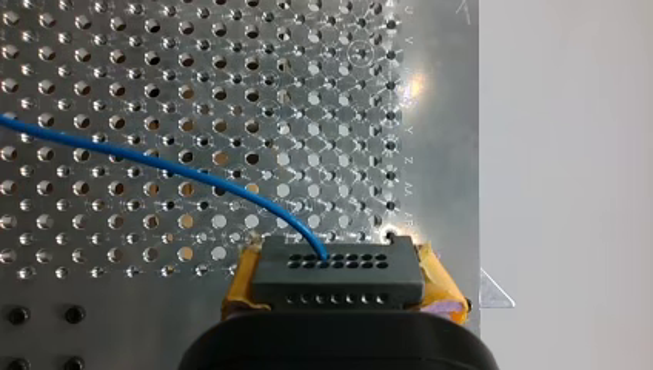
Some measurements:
What is the distance between the camera and the surface at (515, 245), in centimeters? Roughly is fine. Return JSON. Answer: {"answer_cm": 33}
How far off is the surface at (221, 33) from whoever took this picture, in centimeters? Roughly is fine. Return JSON. Answer: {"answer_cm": 29}
Which lies at the greater depth: the perforated table at (93, 232) or the surface at (509, 255)? Return JSON. Answer: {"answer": "surface at (509, 255)"}
Camera-to-surface at (194, 99) range, in centimeters? Roughly is fine. Return JSON. Answer: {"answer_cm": 29}
When you look at this photo, can you tell me which of the two, the surface at (136, 137) or the surface at (550, 42), is positioned farther away from the camera that took it? Return JSON. Answer: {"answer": "surface at (550, 42)"}
What's the depth to the surface at (80, 84), in centimeters? Roughly is fine. Return JSON. Answer: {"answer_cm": 28}
